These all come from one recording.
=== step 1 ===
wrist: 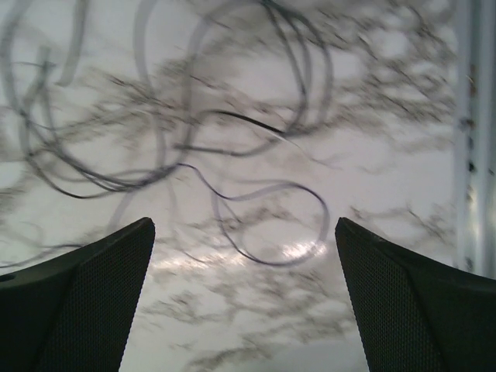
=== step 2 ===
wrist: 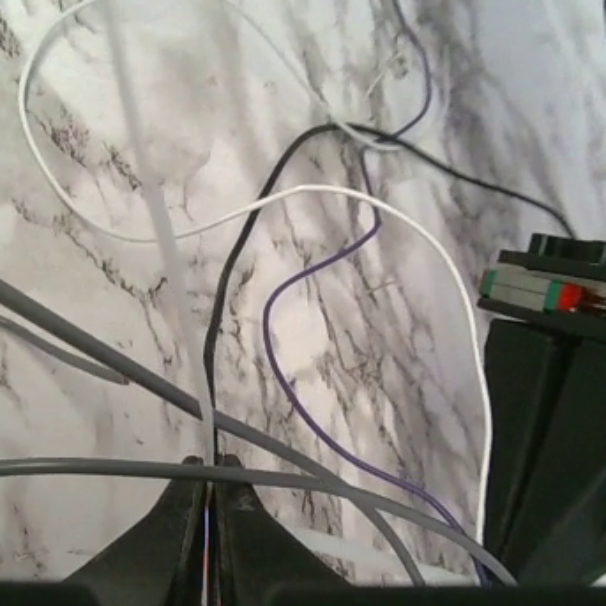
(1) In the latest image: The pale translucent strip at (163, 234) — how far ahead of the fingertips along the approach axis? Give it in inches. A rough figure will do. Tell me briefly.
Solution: 4 inches forward.
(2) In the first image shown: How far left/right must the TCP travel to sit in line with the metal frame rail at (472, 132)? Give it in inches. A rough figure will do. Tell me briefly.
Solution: Approximately 8 inches to the right.
